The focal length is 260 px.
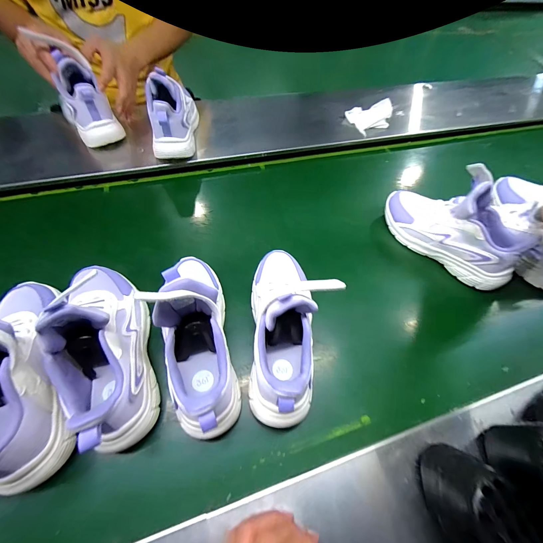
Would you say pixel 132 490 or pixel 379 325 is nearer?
pixel 132 490

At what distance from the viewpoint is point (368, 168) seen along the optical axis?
0.629m

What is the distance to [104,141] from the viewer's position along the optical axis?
535 millimetres

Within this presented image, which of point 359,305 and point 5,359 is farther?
point 359,305

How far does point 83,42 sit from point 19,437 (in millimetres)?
837

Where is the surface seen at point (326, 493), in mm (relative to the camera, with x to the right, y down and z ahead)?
(61, 244, 289)

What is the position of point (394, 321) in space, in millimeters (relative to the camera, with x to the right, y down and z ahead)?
(250, 102, 535)

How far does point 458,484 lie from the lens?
0.811ft

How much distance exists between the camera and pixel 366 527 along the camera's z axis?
10.82 inches

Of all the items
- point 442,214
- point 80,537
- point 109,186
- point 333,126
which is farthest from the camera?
point 333,126

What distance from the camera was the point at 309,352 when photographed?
30.9 centimetres

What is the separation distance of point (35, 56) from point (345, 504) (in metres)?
0.878

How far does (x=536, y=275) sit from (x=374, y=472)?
458mm

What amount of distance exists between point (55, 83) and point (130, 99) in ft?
0.431

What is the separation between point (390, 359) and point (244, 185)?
46.5 centimetres

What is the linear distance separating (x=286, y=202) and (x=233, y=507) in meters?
0.501

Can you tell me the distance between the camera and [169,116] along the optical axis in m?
0.481

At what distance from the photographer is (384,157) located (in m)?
0.648

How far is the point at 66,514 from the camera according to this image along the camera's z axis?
0.293 metres

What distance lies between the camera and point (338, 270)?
567 mm

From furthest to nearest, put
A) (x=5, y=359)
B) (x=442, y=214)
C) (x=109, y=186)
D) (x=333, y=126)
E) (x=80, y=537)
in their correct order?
(x=333, y=126) > (x=109, y=186) > (x=442, y=214) > (x=80, y=537) > (x=5, y=359)

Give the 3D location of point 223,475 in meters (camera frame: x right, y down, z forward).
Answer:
(-0.058, 0.246, 0.317)

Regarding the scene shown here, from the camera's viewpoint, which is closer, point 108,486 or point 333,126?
point 108,486
